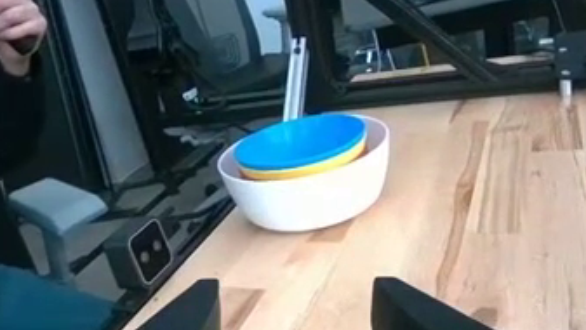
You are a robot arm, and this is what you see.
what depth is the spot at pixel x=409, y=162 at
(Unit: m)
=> 0.597m.
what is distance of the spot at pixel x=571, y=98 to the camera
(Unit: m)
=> 0.671m.
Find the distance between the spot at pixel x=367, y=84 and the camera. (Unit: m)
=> 0.858m.
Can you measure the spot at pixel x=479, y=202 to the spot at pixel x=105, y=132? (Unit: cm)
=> 269.5cm.
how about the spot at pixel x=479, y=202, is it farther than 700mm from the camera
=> No.
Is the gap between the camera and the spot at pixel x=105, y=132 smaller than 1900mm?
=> No.
